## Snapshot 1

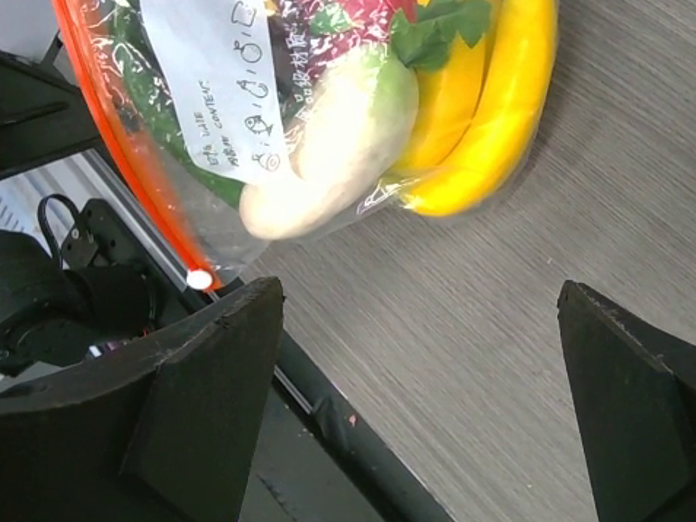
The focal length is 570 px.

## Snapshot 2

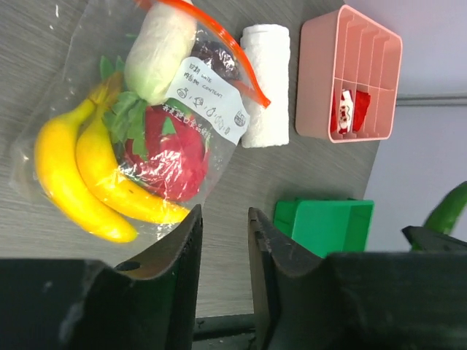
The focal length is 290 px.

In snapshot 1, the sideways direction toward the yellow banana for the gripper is right.
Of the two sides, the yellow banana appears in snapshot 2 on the left.
